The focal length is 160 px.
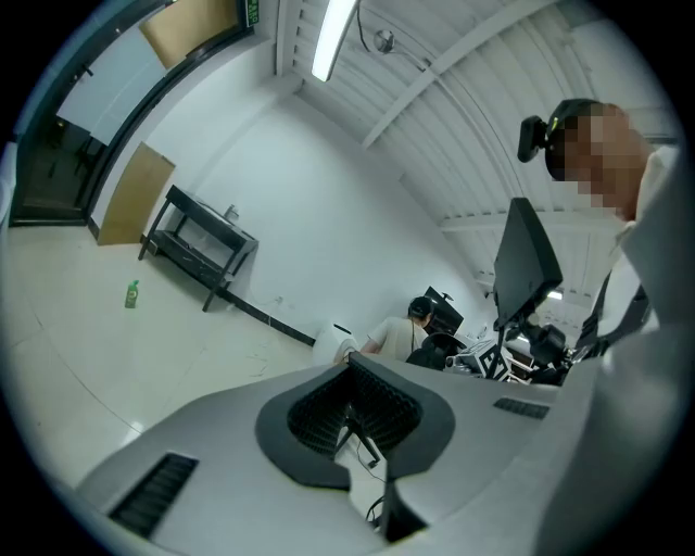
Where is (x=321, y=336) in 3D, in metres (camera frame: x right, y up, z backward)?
(-0.343, -0.750, -1.955)

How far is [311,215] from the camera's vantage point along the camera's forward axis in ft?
6.12

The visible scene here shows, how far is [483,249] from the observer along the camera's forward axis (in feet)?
7.90

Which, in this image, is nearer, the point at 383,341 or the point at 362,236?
the point at 383,341

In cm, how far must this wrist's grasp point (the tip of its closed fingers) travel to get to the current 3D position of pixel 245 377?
139.5

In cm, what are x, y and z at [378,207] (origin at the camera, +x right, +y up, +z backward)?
(39.1, 92.2, -211.1)

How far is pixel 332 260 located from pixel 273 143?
5.368ft

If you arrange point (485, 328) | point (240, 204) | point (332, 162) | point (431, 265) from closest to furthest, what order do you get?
1. point (240, 204)
2. point (332, 162)
3. point (431, 265)
4. point (485, 328)

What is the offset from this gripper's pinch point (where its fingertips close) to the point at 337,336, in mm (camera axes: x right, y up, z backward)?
(-149, -633, -1689)

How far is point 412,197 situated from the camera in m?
2.25

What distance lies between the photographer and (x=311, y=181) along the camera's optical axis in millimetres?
1786

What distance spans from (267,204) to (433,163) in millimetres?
2082

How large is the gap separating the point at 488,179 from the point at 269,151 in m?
2.57

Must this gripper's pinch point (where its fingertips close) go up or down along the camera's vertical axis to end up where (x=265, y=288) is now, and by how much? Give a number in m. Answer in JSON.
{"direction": "down", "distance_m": 0.097}

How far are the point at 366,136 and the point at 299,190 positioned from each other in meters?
1.25

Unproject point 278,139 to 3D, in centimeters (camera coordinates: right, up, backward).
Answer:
(-86.0, 165.6, -155.5)

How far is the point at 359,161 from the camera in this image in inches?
75.17

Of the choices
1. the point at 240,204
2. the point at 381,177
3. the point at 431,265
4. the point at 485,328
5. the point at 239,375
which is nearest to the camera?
the point at 239,375

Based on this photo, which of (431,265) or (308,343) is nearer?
(308,343)

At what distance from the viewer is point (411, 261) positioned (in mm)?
2438

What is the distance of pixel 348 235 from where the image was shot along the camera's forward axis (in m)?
2.05

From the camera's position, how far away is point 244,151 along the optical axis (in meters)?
1.47

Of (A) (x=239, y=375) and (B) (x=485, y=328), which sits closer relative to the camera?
(A) (x=239, y=375)

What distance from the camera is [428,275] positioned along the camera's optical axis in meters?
2.61

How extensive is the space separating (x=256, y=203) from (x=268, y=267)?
761 millimetres

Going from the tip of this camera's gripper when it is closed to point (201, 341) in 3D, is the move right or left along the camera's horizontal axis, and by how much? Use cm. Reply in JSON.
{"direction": "left", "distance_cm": 116.3}

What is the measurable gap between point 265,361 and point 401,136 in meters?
2.87
